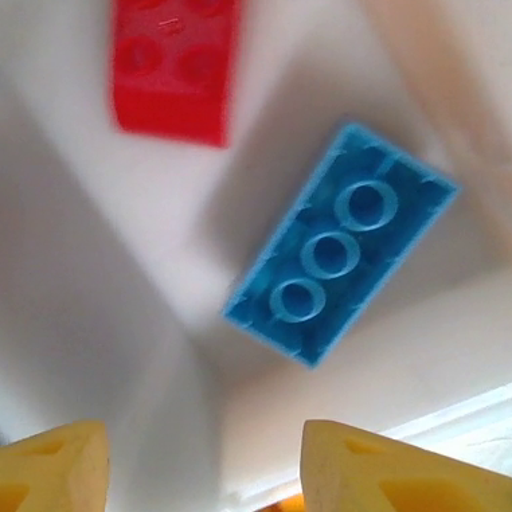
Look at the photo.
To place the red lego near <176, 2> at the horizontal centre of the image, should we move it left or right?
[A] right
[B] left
[A]
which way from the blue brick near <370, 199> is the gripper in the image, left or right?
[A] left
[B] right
[A]
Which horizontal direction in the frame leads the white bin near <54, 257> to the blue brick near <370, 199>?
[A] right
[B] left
[A]
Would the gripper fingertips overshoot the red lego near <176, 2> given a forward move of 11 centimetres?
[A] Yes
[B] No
[A]
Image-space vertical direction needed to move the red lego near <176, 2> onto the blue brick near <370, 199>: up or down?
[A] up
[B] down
[B]
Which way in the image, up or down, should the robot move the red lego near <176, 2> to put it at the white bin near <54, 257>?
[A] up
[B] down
[B]
